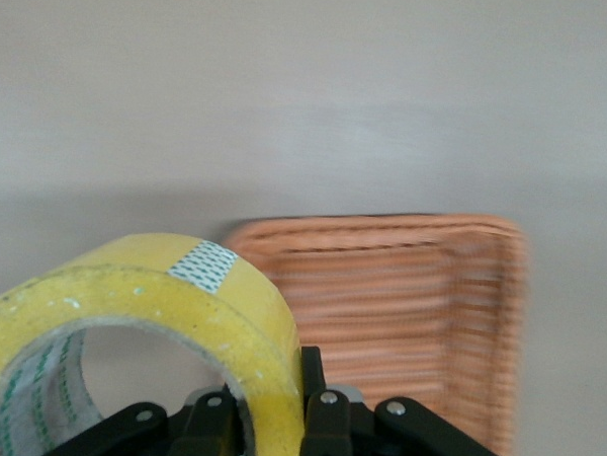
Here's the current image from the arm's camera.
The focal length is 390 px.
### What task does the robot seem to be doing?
Moving a roll of tape, perhaps to the basket

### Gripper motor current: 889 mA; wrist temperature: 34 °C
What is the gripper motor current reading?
The gripper motor current is 889 mA.

### Let me know the depth of the tape @ (161, 315). Tell me briefly.
Approximately 101 millimetres.

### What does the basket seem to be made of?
Woven wicker or a wicker-like material

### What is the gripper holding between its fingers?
The side of a yellow tape roll

### From this vantage point, how far off is the surface at (192, 49)? Tell me briefly.
That's 315 millimetres.

### What's the distance to the surface at (83, 307) from the camera position? Tell me briefly.
It's about 100 millimetres away.

